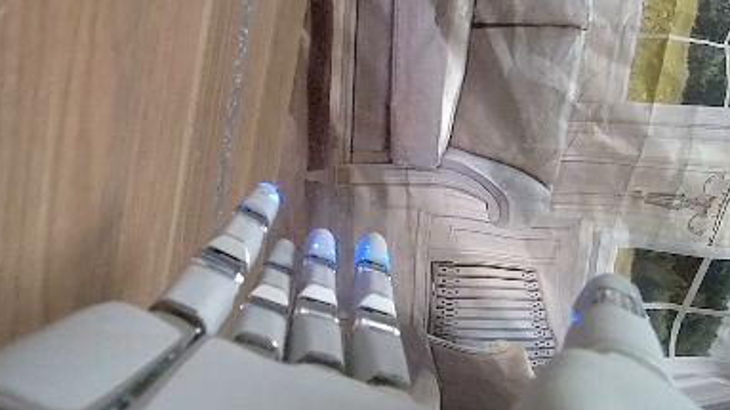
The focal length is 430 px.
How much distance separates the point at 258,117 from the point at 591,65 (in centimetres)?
43.3

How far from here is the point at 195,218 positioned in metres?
0.310

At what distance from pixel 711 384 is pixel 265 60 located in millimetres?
779

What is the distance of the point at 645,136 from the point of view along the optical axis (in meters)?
0.578

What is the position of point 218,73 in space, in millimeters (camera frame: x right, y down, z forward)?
(-104, -84, 315)

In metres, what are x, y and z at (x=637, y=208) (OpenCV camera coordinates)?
(0.384, 0.008, 0.611)

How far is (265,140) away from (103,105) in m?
0.311

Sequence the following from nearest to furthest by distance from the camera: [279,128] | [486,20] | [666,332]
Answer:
[279,128] < [486,20] < [666,332]

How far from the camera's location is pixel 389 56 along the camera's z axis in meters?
0.583

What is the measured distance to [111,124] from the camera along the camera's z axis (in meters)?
0.192

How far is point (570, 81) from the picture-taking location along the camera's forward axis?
1.934ft

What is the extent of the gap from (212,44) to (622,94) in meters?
0.520

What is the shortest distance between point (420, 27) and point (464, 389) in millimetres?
474

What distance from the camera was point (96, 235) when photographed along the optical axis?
19.0cm

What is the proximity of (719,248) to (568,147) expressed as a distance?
257mm

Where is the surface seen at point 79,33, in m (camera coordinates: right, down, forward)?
(-0.105, -0.057, 0.165)

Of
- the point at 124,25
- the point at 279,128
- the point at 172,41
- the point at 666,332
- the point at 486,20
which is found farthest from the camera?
the point at 666,332

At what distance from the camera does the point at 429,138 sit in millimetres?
585

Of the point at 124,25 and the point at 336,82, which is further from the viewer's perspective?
the point at 336,82

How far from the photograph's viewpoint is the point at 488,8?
600 millimetres

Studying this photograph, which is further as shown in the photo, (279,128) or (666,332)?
(666,332)

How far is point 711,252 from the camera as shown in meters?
0.608
